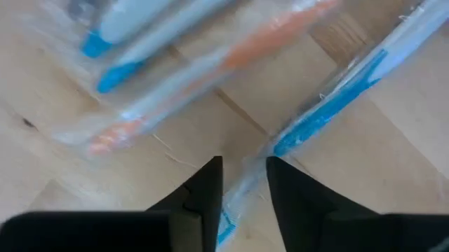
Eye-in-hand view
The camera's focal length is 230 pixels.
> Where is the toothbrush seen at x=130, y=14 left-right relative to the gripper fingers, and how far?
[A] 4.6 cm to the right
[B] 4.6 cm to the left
B
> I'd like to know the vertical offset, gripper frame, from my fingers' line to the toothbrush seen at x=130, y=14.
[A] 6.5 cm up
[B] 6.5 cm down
A
